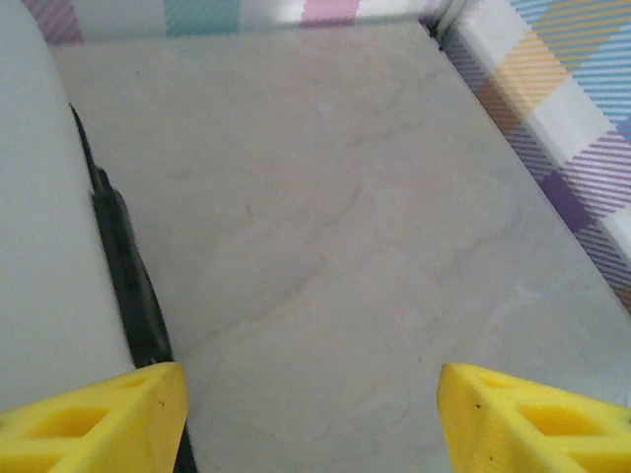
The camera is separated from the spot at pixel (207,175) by 14.7 inches.
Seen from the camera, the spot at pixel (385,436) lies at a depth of 12.3 inches.
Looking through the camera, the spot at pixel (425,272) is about 15.4 inches away.
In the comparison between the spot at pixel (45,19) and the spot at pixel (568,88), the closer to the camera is the spot at pixel (45,19).
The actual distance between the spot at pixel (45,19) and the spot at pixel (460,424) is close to 19.3 inches.
